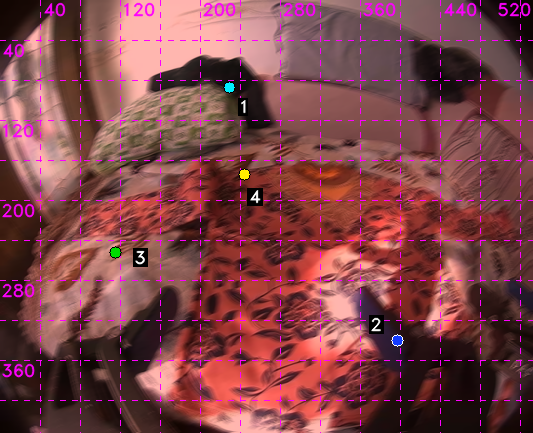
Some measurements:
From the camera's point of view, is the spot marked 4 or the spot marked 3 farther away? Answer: The spot marked 4.
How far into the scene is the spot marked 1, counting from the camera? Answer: About 56.2 centimeters.
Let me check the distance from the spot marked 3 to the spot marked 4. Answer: About 33.3 centimeters.
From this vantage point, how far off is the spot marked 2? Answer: About 6.1 centimeters.
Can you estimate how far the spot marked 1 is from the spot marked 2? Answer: About 74.4 centimeters.
